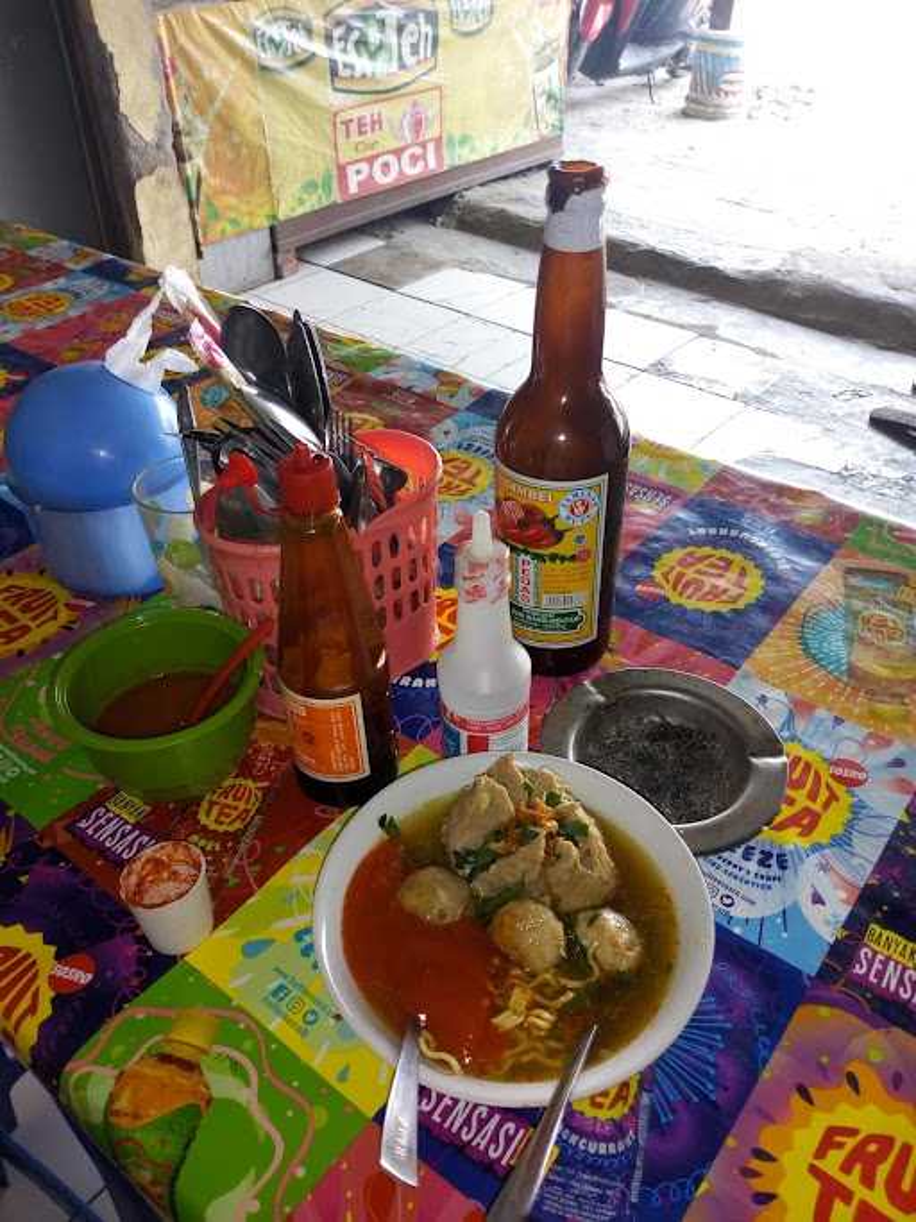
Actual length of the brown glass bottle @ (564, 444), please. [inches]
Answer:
10.3 in
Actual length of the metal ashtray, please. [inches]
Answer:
4.9 in
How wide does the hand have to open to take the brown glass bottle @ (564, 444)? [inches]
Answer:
2.7 in
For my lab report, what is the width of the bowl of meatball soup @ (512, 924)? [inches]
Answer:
6.8 in
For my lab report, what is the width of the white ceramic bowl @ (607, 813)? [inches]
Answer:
6.8 in
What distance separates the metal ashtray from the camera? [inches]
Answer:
27.7 in
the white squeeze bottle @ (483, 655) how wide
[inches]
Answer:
1.6 in
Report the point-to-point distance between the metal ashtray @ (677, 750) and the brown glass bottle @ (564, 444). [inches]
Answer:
6.6 in
